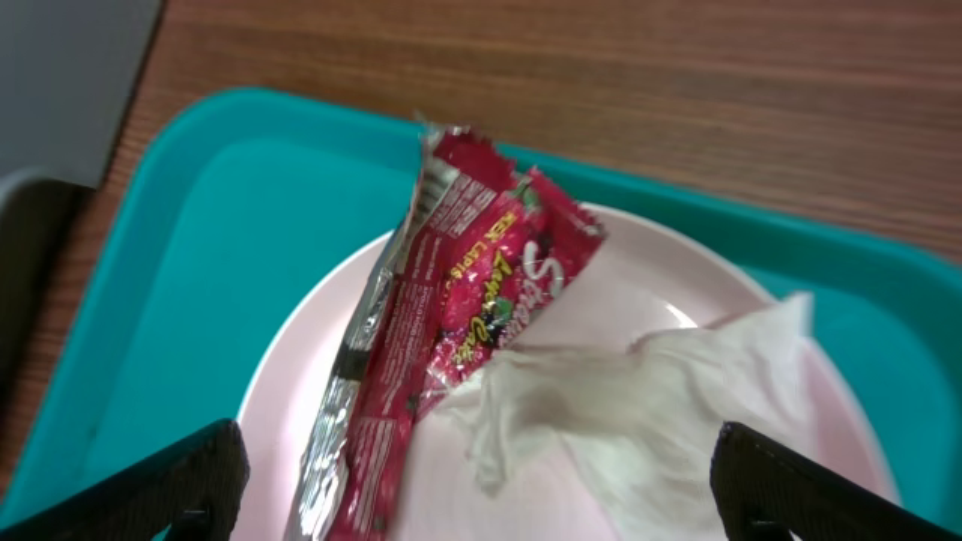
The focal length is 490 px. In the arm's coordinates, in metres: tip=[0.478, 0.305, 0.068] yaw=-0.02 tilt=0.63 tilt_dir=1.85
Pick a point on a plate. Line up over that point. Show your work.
Plate: at (656, 284)
Spot straight below the gripper: (515, 412)
Error right in the picture ≈ 0.041 m
Error up in the picture ≈ 0.038 m
Picture right, in the arm's axes = (cos(yaw), sin(yaw)) = (cos(-0.02), sin(-0.02)) = (1.000, -0.020)
Picture up, in the arm's axes = (-sin(yaw), cos(yaw)) = (0.020, 1.000)
Move = error right * picture right + error up * picture up = 0.041 * (1.000, -0.020) + 0.038 * (0.020, 1.000) = (0.042, 0.037) m
Target = tip + move = (0.478, 0.305) + (0.042, 0.037) = (0.520, 0.342) m
Distance to move = sqrt(0.042^2 + 0.037^2) = 0.056 m
Lined up before the move (within 0.02 m)? 0.056 >= 0.02, so no
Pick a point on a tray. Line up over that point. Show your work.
Tray: at (275, 178)
Spot straight below the gripper: (515, 412)
Error right in the picture ≈ -0.098 m
Error up in the picture ≈ 0.086 m
Picture right, in the arm's axes = (cos(yaw), sin(yaw)) = (cos(-0.02), sin(-0.02)) = (1.000, -0.020)
Picture up, in the arm's axes = (-sin(yaw), cos(yaw)) = (0.020, 1.000)
Move = error right * picture right + error up * picture up = -0.098 * (1.000, -0.020) + 0.086 * (0.020, 1.000) = (-0.096, 0.088) m
Target = tip + move = (0.478, 0.305) + (-0.096, 0.088) = (0.382, 0.393) m
Distance to move = sqrt((-0.096)^2 + 0.088^2) = 0.130 m
Lined up before the move (within 0.02 m)? 0.130 >= 0.02, so no
